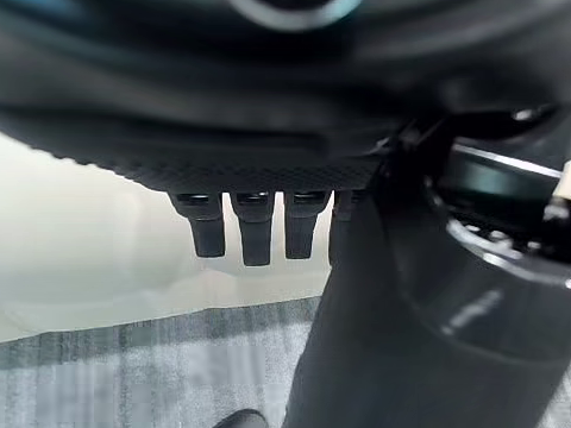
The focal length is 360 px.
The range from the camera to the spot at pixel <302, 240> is 5.9in.
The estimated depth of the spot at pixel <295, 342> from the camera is 24.4in.
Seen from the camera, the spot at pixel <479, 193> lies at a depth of 2.4in.
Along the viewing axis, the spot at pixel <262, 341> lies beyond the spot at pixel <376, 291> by 21.5in.
